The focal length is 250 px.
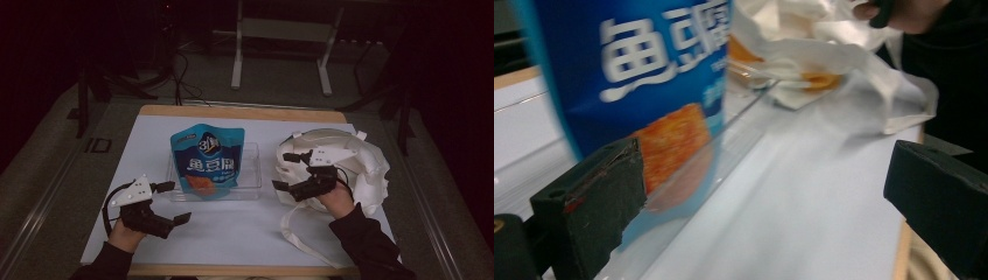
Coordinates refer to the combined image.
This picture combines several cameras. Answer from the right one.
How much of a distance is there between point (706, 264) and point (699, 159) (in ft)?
0.274

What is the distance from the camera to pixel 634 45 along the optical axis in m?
0.128

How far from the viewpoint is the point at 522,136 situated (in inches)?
11.00

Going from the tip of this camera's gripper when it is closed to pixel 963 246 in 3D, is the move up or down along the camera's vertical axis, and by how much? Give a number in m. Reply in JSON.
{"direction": "down", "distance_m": 0.019}

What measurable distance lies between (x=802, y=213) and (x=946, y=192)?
0.193 meters

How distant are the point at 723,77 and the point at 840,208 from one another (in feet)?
0.571

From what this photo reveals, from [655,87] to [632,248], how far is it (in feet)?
0.439

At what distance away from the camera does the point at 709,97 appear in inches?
7.45

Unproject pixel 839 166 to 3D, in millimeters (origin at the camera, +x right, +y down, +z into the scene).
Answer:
(120, 32, 302)

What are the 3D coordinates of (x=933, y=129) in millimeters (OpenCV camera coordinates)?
(962, -53, 1239)

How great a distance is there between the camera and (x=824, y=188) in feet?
0.898

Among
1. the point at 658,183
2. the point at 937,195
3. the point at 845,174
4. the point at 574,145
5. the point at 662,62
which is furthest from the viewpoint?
the point at 845,174

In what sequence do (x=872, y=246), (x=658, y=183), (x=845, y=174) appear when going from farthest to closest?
1. (x=845, y=174)
2. (x=872, y=246)
3. (x=658, y=183)

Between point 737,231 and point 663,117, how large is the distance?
0.125m

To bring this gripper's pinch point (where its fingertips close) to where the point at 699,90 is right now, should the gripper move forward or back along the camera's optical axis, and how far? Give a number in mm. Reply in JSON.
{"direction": "forward", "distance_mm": 63}

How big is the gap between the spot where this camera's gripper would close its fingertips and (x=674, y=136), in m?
0.079

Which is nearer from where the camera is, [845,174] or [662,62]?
[662,62]

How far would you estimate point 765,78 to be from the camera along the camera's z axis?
0.374 metres

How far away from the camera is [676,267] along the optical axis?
194mm

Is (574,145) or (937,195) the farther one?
(574,145)

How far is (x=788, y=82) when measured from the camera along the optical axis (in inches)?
14.34

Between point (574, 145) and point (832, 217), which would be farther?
point (832, 217)

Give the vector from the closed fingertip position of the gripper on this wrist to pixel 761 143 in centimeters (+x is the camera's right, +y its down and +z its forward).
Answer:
(1.6, -0.1, 20.3)

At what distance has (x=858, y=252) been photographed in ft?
0.730

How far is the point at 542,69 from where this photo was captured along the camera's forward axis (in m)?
0.101

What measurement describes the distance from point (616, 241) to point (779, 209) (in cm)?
19.3

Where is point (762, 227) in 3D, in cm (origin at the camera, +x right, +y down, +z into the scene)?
(2.1, 8.0, 23.0)
